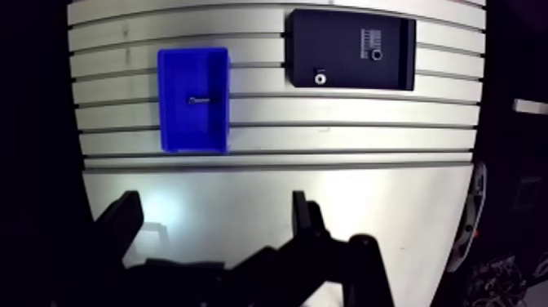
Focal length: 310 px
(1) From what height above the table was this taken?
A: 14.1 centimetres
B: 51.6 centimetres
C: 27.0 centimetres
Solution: B
